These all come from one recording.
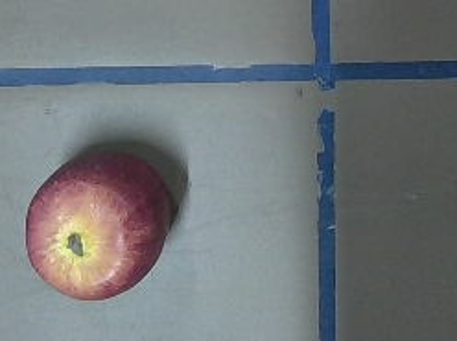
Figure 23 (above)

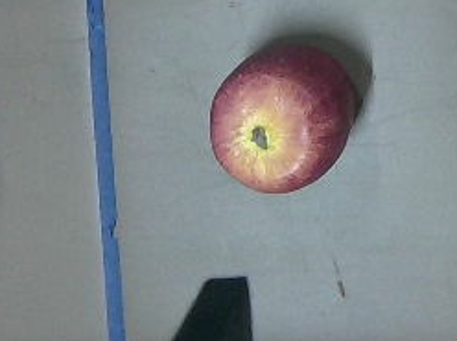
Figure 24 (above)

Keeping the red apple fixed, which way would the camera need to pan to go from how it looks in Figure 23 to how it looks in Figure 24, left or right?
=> left
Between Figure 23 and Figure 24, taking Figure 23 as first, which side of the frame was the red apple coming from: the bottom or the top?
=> the bottom
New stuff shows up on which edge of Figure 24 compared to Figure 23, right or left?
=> left
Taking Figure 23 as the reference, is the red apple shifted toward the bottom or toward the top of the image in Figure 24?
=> toward the top
